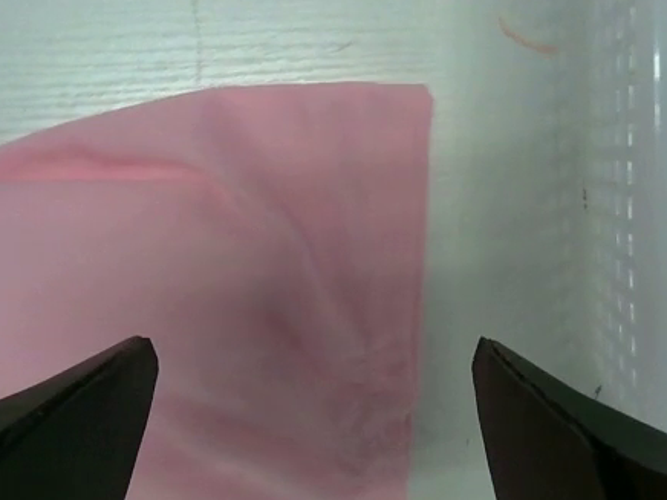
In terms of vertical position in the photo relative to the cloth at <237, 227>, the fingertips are further down.
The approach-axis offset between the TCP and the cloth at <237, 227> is 78 mm.
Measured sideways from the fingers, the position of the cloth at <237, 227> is 32 mm to the left.
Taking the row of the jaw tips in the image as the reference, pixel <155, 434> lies below it.
